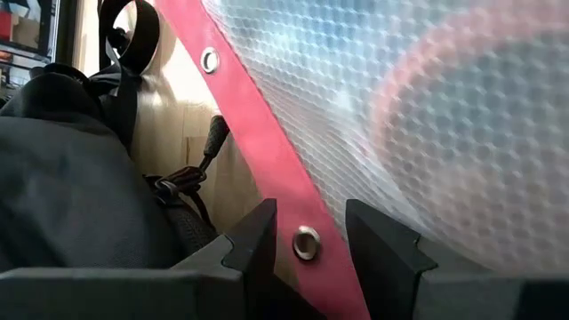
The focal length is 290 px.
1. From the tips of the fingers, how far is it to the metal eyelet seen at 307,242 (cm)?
1.5
